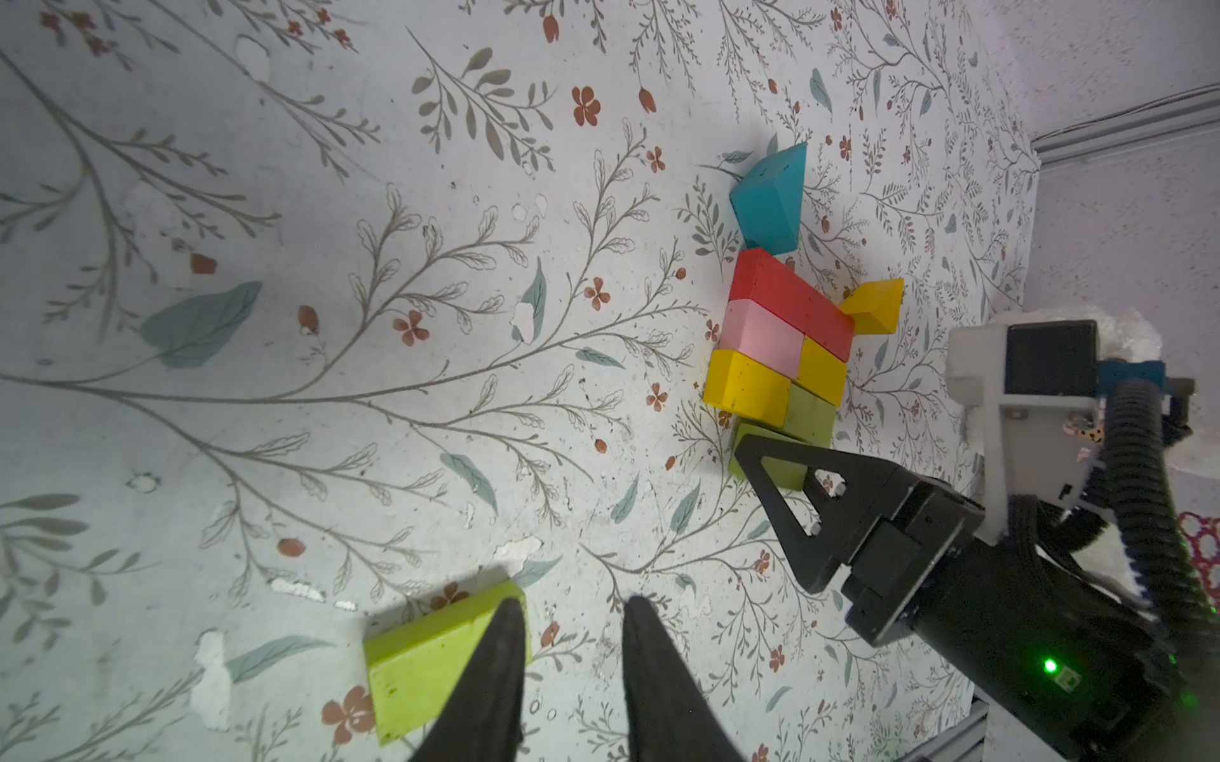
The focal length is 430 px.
Question: Which is closest to the camera between the yellow triangle @ 875,307 and the teal triangle @ 768,197?
Answer: the teal triangle

Question: Check whether the width of the teal triangle @ 768,197 is under 17mm.
Answer: no

